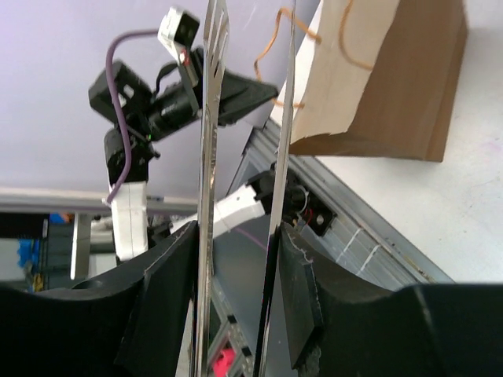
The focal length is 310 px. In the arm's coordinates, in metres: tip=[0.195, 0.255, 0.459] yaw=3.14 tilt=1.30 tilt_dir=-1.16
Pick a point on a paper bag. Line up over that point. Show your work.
Paper bag: pixel (388, 109)
Where the gripper would land: right of the image
Gap right in the image ≈ -0.054 m
Gap up in the image ≈ 0.151 m
Image right, in the arm's axes = (cos(yaw), sin(yaw)) = (cos(3.14), sin(3.14)) = (-1.000, 0.002)
Image up, in the arm's axes = (-sin(yaw), cos(yaw)) = (-0.002, -1.000)
Move = gap right · image right + gap up · image up = -0.054 · (-1.000, 0.002) + 0.151 · (-0.002, -1.000) = (0.054, -0.151) m
New position = tip + move = (0.195, 0.255) + (0.054, -0.151) = (0.249, 0.104) m
Length of the move = √(0.054² + (-0.151)²) = 0.160 m
Lined up before moving (within 0.02 m)? 0.160 ≥ 0.02, so no
